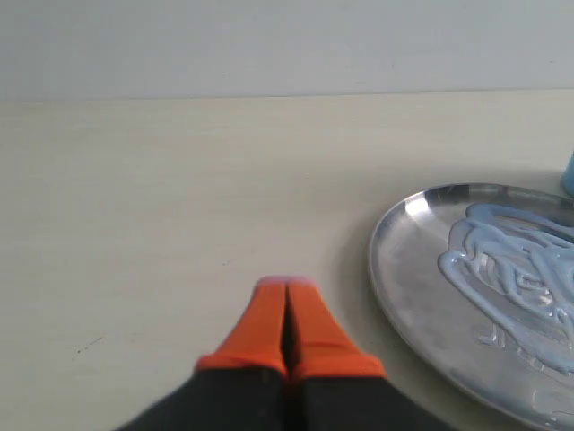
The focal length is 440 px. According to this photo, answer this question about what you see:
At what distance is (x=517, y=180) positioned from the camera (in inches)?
18.75

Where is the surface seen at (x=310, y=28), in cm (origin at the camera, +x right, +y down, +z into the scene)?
(3.5, -22.7, 60.4)

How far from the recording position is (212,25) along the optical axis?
590 millimetres

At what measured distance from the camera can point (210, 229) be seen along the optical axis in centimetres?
40.4

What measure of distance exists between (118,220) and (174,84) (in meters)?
0.284

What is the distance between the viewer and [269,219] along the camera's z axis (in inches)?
16.43

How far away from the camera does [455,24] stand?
0.622 metres

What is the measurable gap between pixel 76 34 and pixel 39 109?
114mm

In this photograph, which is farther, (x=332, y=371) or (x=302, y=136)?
(x=302, y=136)

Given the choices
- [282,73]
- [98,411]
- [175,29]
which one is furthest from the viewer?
[282,73]

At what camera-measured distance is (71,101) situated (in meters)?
0.629

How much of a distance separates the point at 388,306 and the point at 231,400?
0.272 m

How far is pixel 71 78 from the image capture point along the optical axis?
614 millimetres

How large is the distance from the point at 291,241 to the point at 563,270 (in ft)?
0.729

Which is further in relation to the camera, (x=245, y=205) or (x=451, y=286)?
(x=245, y=205)

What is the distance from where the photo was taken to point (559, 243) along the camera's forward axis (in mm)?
390

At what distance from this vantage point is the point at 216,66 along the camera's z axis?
62.3 cm

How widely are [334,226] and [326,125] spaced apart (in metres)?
0.210

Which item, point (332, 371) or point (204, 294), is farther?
point (204, 294)

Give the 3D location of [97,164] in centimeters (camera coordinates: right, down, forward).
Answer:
(-20.8, -3.4, 49.2)

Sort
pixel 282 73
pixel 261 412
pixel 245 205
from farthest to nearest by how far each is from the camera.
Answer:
pixel 282 73, pixel 245 205, pixel 261 412

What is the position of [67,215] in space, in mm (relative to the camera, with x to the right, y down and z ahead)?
(-204, 19, 418)

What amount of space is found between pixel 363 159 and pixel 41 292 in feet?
1.131
